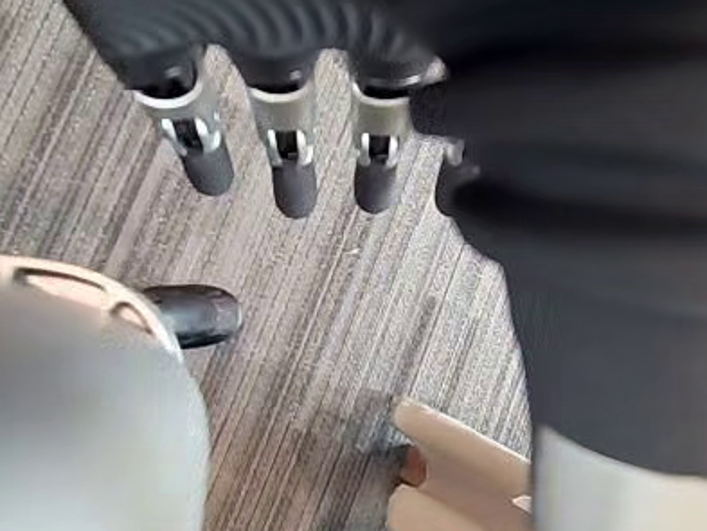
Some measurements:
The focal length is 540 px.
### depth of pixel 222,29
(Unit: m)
0.089 metres

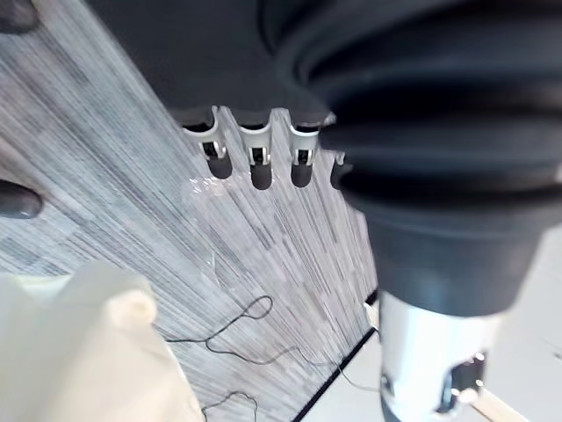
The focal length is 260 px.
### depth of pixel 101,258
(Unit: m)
0.587 metres

